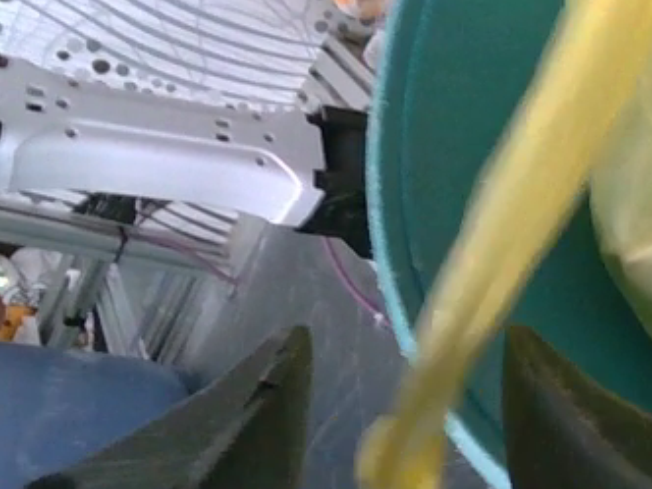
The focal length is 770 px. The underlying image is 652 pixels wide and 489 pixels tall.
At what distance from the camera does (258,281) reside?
85.1 centimetres

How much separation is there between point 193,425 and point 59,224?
2.543ft

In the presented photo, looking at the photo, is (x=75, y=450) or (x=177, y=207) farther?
(x=177, y=207)

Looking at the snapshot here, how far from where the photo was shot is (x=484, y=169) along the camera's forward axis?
9.88 inches

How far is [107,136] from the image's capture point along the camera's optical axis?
443mm

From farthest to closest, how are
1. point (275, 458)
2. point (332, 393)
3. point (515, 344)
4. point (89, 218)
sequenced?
1. point (89, 218)
2. point (332, 393)
3. point (515, 344)
4. point (275, 458)

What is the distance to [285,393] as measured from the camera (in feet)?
0.357

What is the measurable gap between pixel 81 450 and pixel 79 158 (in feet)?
1.425

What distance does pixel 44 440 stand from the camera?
0.765 metres

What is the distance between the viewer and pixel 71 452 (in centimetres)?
77.6

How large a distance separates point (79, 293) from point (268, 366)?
4.232 feet

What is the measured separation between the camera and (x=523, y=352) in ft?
0.404

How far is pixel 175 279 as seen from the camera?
1048 millimetres

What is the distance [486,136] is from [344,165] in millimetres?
258

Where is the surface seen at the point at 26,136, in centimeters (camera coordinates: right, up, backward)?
(-16.1, 5.8, -43.0)

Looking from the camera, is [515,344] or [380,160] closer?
[515,344]

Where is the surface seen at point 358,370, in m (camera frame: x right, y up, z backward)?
(0.029, -0.108, -0.660)

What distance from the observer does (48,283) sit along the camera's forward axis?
1.480 metres

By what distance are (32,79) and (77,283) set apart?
3.167 ft

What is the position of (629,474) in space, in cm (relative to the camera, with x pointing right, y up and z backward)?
(3.0, -2.3, -7.3)

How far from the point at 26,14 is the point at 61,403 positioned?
0.378 m

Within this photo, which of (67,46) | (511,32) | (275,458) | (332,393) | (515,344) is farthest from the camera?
(67,46)

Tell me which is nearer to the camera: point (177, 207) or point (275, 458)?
point (275, 458)
